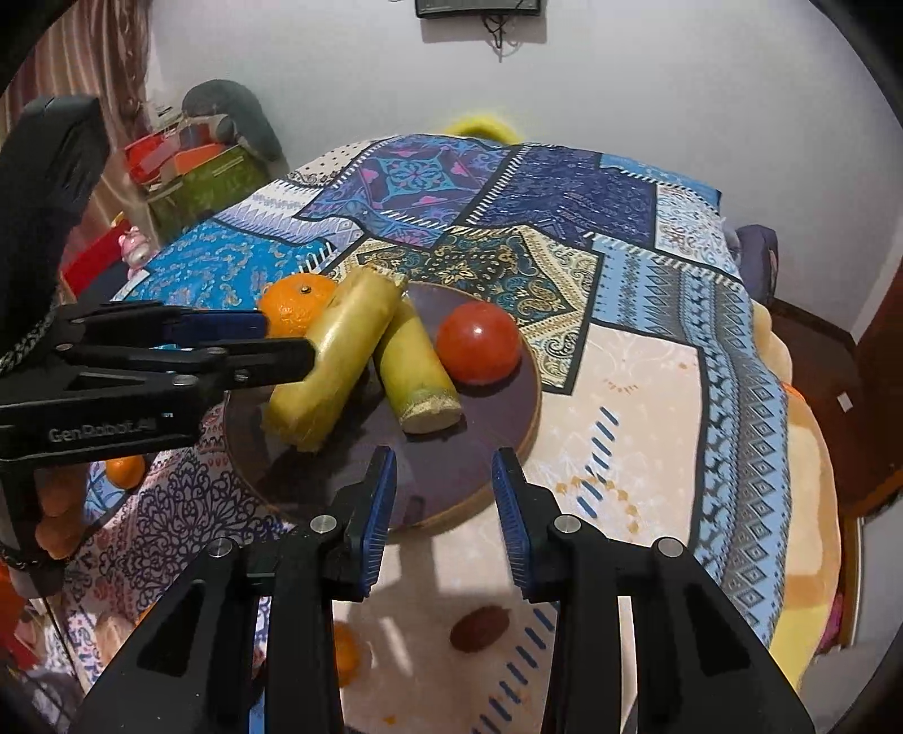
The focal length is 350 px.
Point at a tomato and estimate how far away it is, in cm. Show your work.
Pixel: (478, 343)
Endpoints: (440, 359), (517, 327)
Apparent size = sqrt((517 - 440)**2 + (359 - 327)**2) = 83 px
Real size ~ 4.6 cm
Distance = focal length * real size / apparent size = 350 * 4.6 / 83 = 19.4 cm
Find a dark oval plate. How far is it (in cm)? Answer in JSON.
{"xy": [446, 467], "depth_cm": 17.1}
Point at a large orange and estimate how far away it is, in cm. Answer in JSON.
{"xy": [296, 299], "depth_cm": 19.6}
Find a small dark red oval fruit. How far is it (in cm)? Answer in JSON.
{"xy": [484, 625], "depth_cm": 12.0}
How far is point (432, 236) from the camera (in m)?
0.341
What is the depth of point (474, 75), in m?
0.839
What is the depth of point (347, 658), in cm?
10.3
